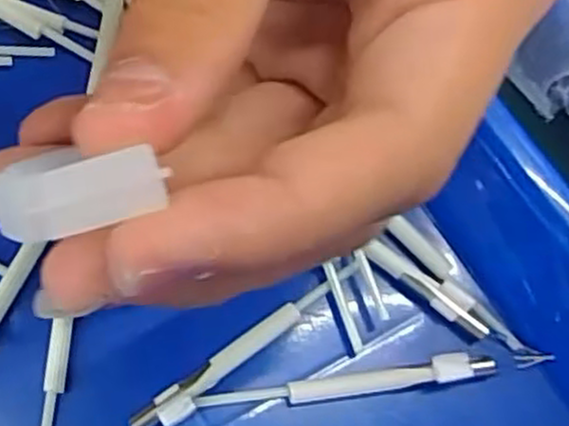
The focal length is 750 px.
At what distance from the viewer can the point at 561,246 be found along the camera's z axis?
182 mm

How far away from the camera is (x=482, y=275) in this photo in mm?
196

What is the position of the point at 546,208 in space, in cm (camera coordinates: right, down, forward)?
(5.7, -0.1, 18.2)

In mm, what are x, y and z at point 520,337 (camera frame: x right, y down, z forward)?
(54, 29, 192)

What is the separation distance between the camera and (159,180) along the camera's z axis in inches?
3.87

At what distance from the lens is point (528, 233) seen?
18.6 centimetres

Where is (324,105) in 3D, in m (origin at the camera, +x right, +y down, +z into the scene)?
(0.007, -0.021, 0.150)

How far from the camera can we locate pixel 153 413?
0.561 ft

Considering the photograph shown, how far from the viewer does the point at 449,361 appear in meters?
0.183

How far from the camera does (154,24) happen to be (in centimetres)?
10.9

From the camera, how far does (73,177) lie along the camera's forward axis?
99 millimetres

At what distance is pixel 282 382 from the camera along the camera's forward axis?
0.181m
